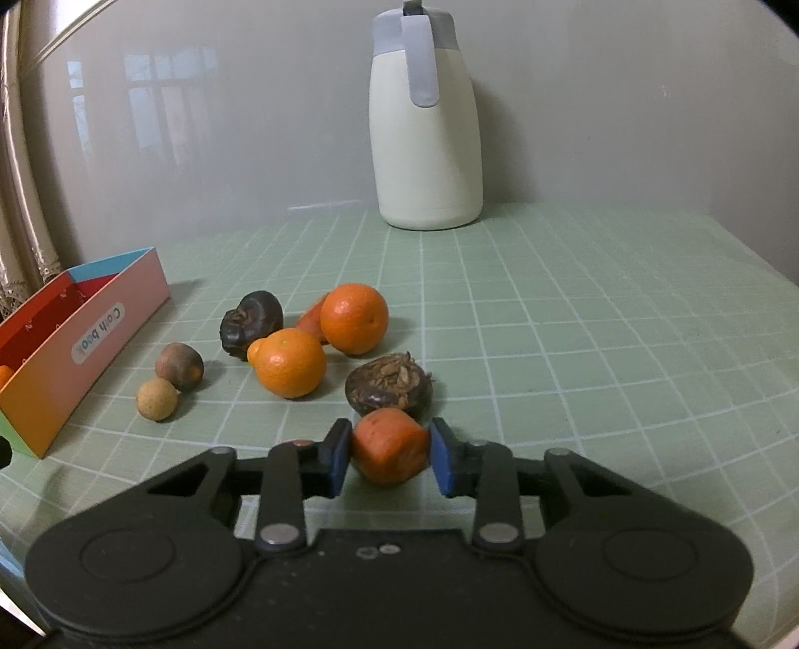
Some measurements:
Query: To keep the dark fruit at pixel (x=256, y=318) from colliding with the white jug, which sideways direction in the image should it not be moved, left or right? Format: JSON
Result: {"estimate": "right"}
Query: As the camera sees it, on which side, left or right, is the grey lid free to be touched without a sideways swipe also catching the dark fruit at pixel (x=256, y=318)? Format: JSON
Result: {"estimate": "right"}
